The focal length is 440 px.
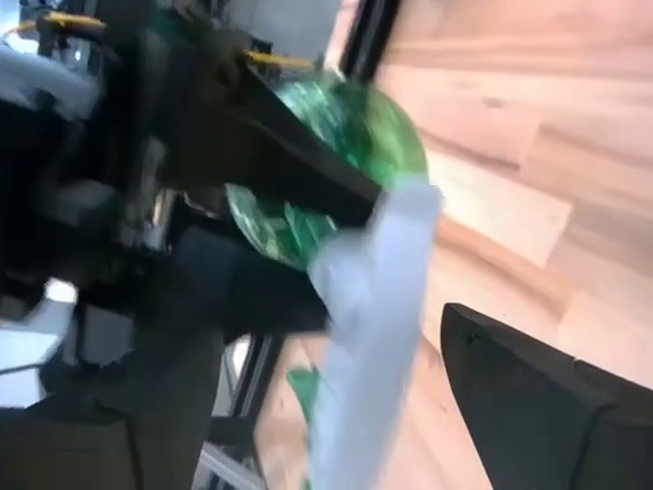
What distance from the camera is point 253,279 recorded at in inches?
5.45

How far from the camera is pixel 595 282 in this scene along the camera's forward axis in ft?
0.817

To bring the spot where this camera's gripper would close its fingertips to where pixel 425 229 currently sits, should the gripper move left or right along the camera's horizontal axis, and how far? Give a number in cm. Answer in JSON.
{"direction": "right", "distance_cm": 2.0}

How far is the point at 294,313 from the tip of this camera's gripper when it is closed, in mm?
31

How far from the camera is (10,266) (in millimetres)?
96

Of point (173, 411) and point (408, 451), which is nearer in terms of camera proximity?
point (173, 411)

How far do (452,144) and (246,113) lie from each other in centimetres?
30.3

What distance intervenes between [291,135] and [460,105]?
0.992ft

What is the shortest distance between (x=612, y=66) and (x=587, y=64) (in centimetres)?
1.7

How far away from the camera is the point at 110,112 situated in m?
0.100

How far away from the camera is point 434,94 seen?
1.339 feet

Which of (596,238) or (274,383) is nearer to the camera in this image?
(596,238)

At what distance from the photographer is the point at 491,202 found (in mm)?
326

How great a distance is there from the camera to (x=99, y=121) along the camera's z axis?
0.324 feet

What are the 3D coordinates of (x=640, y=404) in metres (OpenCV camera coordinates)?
(0.044, 0.022, 0.065)

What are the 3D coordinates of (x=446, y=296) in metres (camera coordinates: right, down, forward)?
(0.092, 0.040, 0.348)

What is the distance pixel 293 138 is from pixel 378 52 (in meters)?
0.449

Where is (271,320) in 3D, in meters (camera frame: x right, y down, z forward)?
(-0.017, 0.023, 0.136)

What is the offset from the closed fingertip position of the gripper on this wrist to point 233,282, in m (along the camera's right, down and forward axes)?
(-0.031, -0.008, 0.026)

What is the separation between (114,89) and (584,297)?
25.4 centimetres

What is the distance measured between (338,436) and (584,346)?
19.8 cm

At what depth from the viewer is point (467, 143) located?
35.8 cm

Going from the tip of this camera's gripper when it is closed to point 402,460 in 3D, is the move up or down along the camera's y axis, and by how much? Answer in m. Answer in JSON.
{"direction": "down", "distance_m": 0.154}

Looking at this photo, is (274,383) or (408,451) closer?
(408,451)

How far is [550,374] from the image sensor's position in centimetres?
7.3

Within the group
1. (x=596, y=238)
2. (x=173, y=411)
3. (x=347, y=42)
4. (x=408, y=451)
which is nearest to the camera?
(x=173, y=411)

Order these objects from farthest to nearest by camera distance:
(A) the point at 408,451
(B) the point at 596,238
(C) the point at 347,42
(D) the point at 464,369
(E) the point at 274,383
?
(E) the point at 274,383 → (C) the point at 347,42 → (A) the point at 408,451 → (B) the point at 596,238 → (D) the point at 464,369
